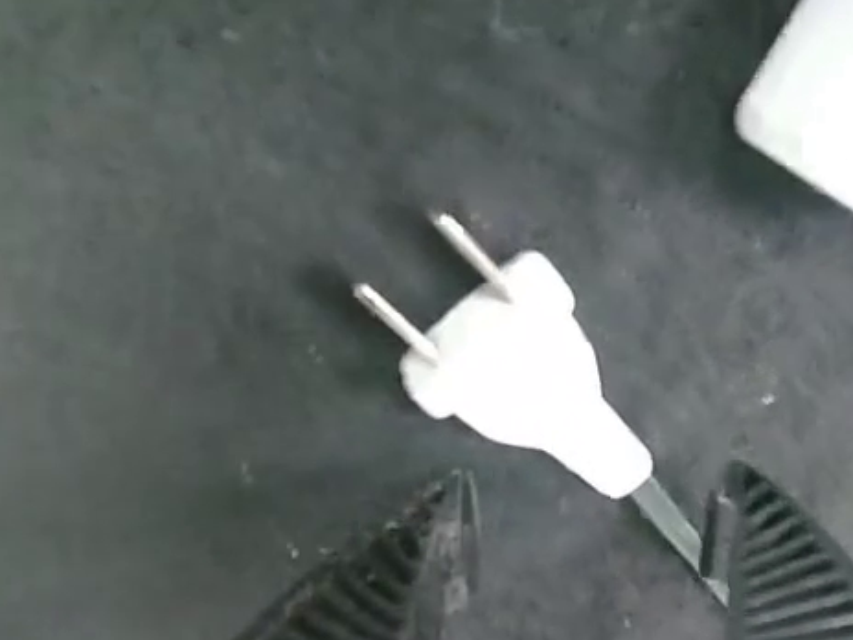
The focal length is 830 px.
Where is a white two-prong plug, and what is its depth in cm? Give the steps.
Pixel: (504, 365)
Opposite edges: (426, 411), (580, 328)
Size in the image = √((580 − 426)² + (411 − 328)²) = 175 px
True size ≈ 2.4 cm
Depth = focal length × true size ÷ size in the image = 830 × 2.4 ÷ 175 = 11.4 cm
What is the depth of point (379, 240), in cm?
10.4
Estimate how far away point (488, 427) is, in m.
0.118
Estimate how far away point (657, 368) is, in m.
0.129
